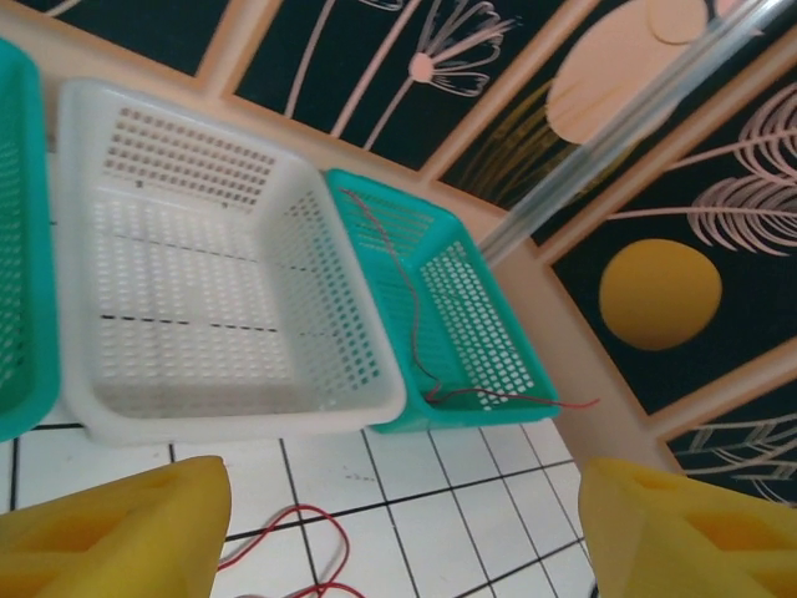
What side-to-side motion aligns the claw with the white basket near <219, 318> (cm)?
Left by 18.0 centimeters.

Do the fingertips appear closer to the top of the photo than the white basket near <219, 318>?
No.

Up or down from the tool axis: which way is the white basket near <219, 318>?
Down.

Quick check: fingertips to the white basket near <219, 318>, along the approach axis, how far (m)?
0.363 meters.

